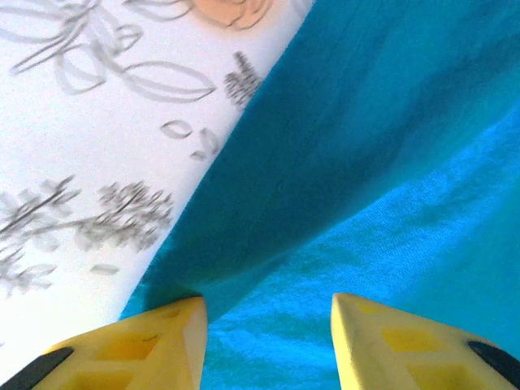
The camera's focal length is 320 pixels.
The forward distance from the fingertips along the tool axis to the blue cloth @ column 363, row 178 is 0.027 m.
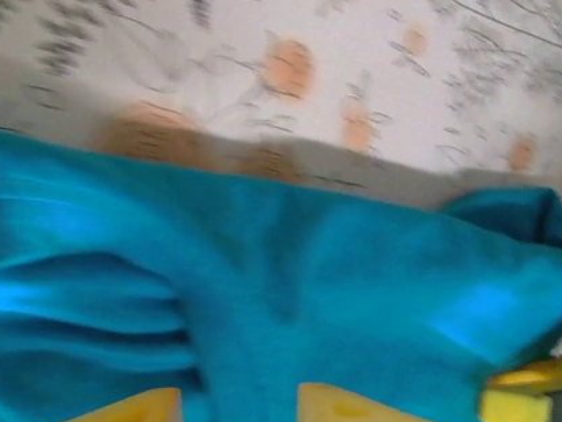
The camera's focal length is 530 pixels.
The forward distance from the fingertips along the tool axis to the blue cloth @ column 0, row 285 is 0.035 m.
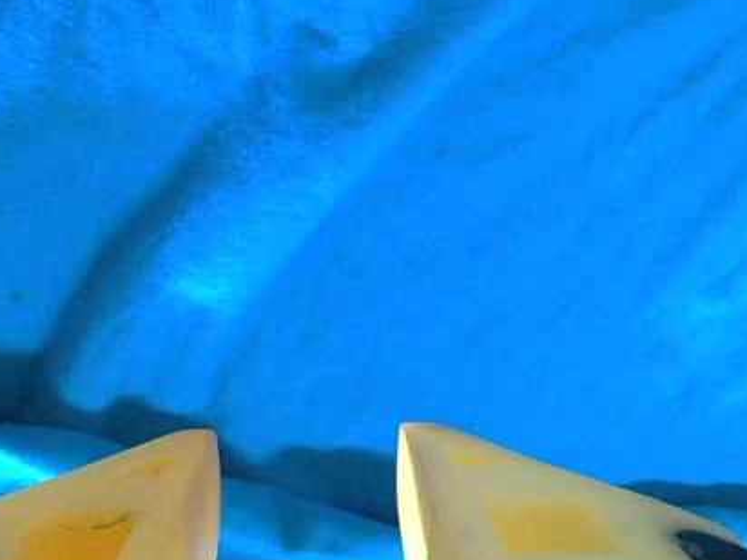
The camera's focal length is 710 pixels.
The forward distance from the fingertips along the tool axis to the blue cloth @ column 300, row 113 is 0.078 m.
